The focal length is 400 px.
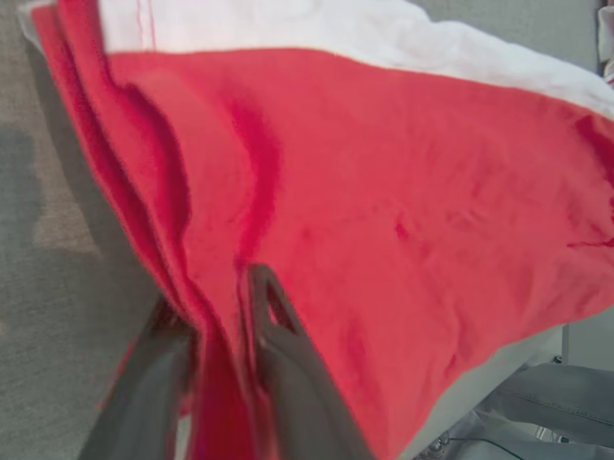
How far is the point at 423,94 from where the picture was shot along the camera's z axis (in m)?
0.187

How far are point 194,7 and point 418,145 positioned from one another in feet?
0.362

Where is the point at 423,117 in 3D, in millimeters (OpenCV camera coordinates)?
(49, -49, 184)

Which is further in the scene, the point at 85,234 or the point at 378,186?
the point at 378,186

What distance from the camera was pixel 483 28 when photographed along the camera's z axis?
0.241m

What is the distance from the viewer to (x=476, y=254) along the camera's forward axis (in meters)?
0.206

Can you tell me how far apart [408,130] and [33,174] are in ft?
0.472

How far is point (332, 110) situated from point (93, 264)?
99mm

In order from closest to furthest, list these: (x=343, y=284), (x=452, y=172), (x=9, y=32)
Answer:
(x=9, y=32)
(x=343, y=284)
(x=452, y=172)

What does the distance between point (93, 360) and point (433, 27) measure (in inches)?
7.70

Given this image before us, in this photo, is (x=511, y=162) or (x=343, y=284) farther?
(x=511, y=162)

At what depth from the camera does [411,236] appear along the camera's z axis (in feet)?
0.608

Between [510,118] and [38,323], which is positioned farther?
[510,118]

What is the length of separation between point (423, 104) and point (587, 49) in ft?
0.880

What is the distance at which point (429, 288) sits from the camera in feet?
0.613

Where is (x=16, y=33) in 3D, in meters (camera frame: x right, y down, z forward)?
(-0.073, -0.050, 0.089)

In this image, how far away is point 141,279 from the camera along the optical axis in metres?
0.118

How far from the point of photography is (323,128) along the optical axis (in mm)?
147

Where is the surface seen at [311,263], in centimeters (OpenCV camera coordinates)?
(0.1, 1.2, 14.7)

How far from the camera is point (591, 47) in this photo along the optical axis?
1.217ft

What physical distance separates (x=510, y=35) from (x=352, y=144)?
172 millimetres

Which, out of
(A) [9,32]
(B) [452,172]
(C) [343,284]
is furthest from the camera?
(B) [452,172]

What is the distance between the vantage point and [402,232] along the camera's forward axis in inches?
7.21
